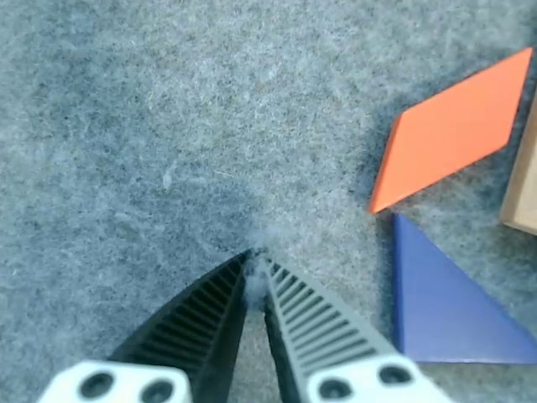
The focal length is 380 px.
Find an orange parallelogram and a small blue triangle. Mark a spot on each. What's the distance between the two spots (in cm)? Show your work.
Orange parallelogram: at (463, 123), depth ≈ 12.1 cm
Small blue triangle: at (448, 321), depth ≈ 11.7 cm
Difference in the image plane ≈ 6.2 cm
Depth difference = 12.1 - 11.7 = 0.4 cm
Total distance = √(difference in the image plane² + depth difference²) = √(6.2² + 0.4²) = 6.2 cm
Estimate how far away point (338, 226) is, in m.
0.131
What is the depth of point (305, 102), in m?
0.135
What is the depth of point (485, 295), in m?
0.118
